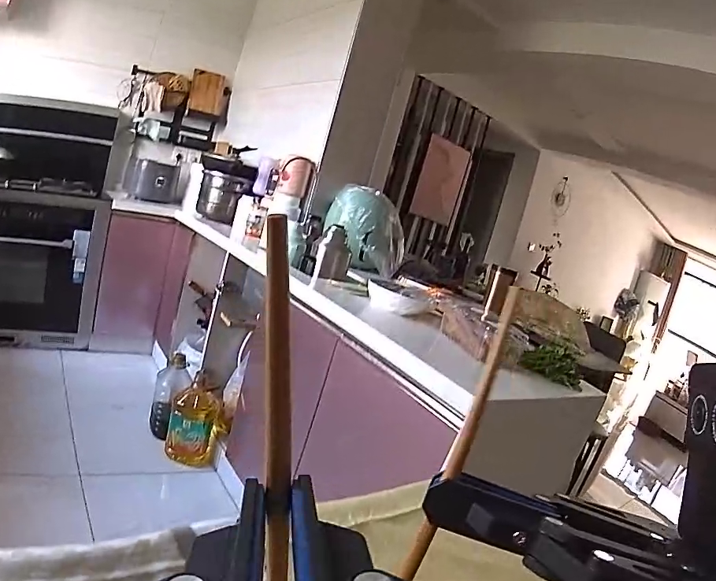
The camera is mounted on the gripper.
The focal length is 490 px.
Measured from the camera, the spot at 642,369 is 19.3 ft away.
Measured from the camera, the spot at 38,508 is 3.6 ft away.
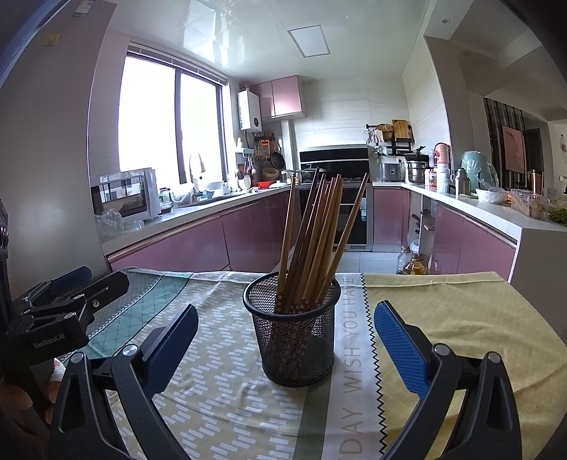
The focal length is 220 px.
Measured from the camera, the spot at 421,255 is 4.9 ft away.
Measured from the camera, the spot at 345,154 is 8.3 ft away.
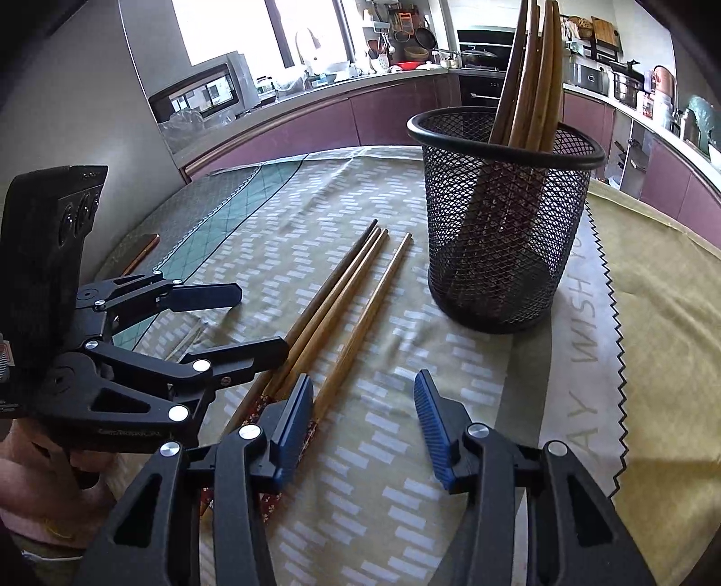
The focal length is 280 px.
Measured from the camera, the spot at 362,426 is 0.4 ft away.
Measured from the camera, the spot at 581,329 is 0.4 ft away.
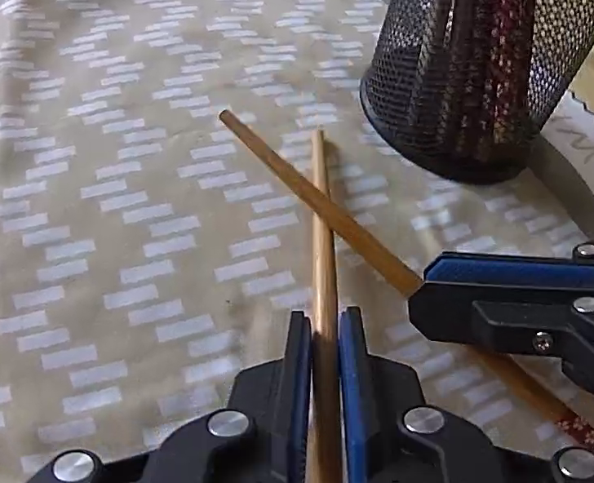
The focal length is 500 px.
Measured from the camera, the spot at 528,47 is 0.5 ft away.
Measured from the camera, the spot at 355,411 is 0.3 ft away.
